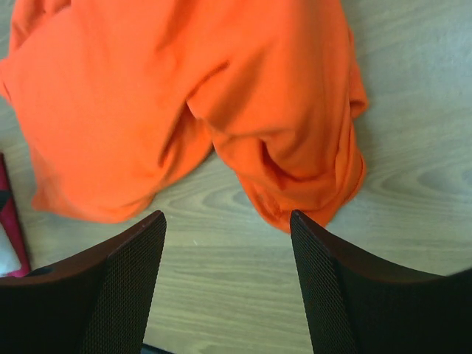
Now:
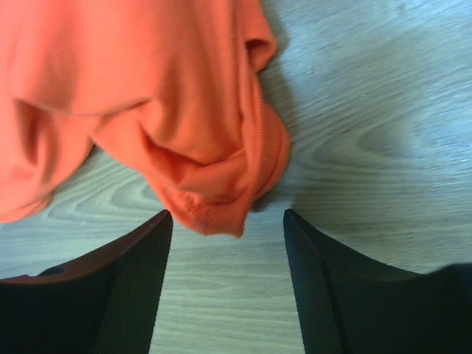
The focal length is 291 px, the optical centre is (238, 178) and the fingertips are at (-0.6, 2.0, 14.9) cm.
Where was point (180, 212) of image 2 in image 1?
[268, 215]
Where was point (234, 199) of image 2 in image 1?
[319, 209]
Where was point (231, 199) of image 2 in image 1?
[317, 208]
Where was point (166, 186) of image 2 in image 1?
[259, 194]
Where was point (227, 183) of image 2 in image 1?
[316, 196]
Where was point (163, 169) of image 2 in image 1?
[272, 180]
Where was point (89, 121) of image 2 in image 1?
[221, 137]
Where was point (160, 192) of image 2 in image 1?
[253, 198]
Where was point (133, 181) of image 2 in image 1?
[228, 187]
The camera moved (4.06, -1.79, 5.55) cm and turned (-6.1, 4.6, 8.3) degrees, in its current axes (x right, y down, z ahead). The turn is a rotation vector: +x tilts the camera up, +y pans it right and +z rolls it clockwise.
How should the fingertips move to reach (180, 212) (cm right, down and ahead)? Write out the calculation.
Match in image 1: (268, 215)
Lens distortion: small
With the camera's turn undone = (268, 215) rotated by (6.1, -4.6, -8.3) degrees = (247, 181)
Shift in x = 247 - 180 = 67 px
Pixels from centre = 247 - 238 = 9 px
Depth = (focal length * move right - pixels from centre * move ahead) / shift = (291 * 4.06 - 9 * 5.55) / 67 = (1181.46 - 49.95) / 67 = 1131.51 / 67 = 16.9 cm
Right of the camera = (x - centre x) * depth / focal length = (180 - 238) * 16.9 / 291 = -3.4 cm
Down from the camera = (y - centre y) * depth / focal length = (212 - 178) * 16.9 / 291 = 2.0 cm
From the fingertips = (right, down, depth) - fingertips = (-3.4, 2.0, 16.9) - (-0.6, 2.0, 14.9) = (-2.8, 0.0, 2.0) cm
If I closed now, would that point be between the fingertips? maybe
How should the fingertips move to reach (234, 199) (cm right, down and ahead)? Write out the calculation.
Match in image 1: (319, 209)
Lens distortion: small
With the camera's turn undone = (319, 209) rotated by (6.1, -4.6, -8.3) degrees = (295, 168)
Shift in x = 295 - 234 = 61 px
Pixels from centre = 295 - 238 = 57 px
Depth = (focal length * move right - pixels from centre * move ahead) / shift = (291 * 4.06 - 57 * 5.55) / 61 = (1181.46 - 316.35) / 61 = 865.11 / 61 = 14.2 cm
Right of the camera = (x - centre x) * depth / focal length = (234 - 238) * 14.2 / 291 = -0.2 cm
Down from the camera = (y - centre y) * depth / focal length = (199 - 178) * 14.2 / 291 = 1.0 cm
From the fingertips = (right, down, depth) - fingertips = (-0.2, 1.0, 14.2) - (-0.6, 2.0, 14.9) = (0.4, -1.0, -0.7) cm
If I closed now, would that point be between the fingertips? maybe
